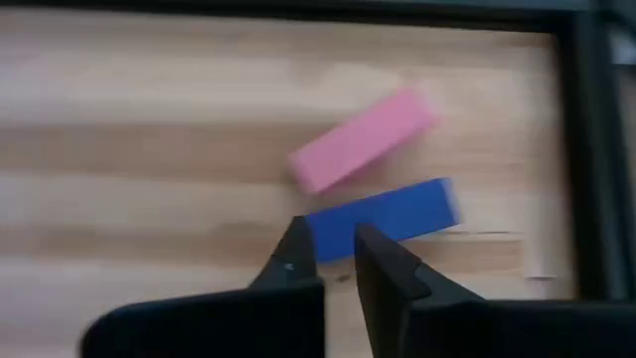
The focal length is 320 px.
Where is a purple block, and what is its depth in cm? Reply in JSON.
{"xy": [383, 215], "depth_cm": 16.1}
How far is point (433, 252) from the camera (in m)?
0.17
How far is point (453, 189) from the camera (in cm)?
17.8
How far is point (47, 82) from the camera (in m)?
0.18
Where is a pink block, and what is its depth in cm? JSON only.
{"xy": [363, 139], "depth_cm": 17.0}
